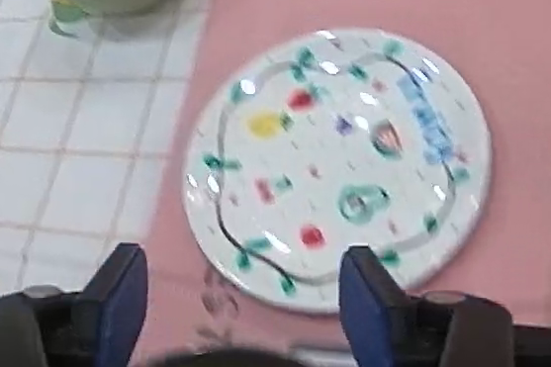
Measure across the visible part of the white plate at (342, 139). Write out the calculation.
Physical size ≈ 14.4 cm
Edge pixels: (187, 216), (485, 122)
Apparent size = sqrt((485 - 187)^2 + (216 - 122)^2) = 312 px
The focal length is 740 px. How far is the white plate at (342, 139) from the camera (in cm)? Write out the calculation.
Depth = focal length * physical size / apparent size = 740 * 14.4 / 312 = 34.2 cm
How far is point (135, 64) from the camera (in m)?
0.42
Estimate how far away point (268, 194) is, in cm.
34.3
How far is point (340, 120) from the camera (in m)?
0.35
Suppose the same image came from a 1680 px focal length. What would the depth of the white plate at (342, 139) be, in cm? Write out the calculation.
Depth = focal length * physical size / apparent size = 1680 * 14.4 / 312 = 77.5 cm
